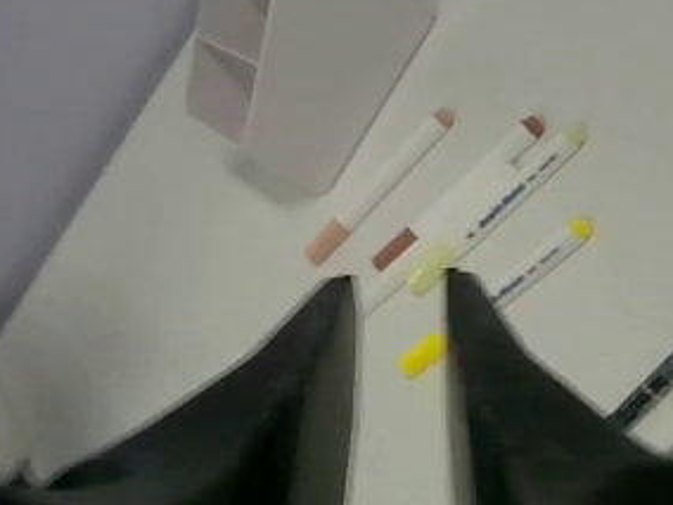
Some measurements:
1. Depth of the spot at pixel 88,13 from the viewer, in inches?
~31.4 inches
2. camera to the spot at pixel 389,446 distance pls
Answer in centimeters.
~47.9 centimeters
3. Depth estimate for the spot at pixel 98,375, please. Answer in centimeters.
~70.4 centimeters
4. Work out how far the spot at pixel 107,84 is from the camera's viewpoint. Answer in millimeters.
~832 millimeters
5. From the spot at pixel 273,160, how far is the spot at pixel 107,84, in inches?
~12.8 inches
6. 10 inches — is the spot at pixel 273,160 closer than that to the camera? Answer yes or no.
no
